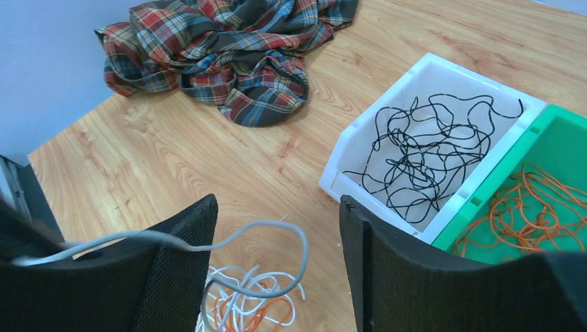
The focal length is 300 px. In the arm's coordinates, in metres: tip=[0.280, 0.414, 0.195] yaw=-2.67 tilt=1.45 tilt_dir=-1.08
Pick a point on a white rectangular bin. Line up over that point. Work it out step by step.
White rectangular bin: pixel (449, 88)
Going straight down, the gripper lands at: (316, 280)
Gap right in the image ≈ 0.156 m
Gap up in the image ≈ 0.171 m
Image right, in the arm's axes = (cos(yaw), sin(yaw)) = (cos(-2.67), sin(-2.67)) = (-0.891, -0.454)
Image up, in the arm's axes = (-sin(yaw), cos(yaw)) = (0.454, -0.891)
Move = gap right · image right + gap up · image up = 0.156 · (-0.891, -0.454) + 0.171 · (0.454, -0.891) = (-0.061, -0.223) m
Target = tip + move = (0.280, 0.414) + (-0.061, -0.223) = (0.219, 0.191) m
Length of the move = √((-0.061)² + (-0.223)²) = 0.231 m
Lined up before moving (within 0.02 m)? 0.231 ≥ 0.02, so no
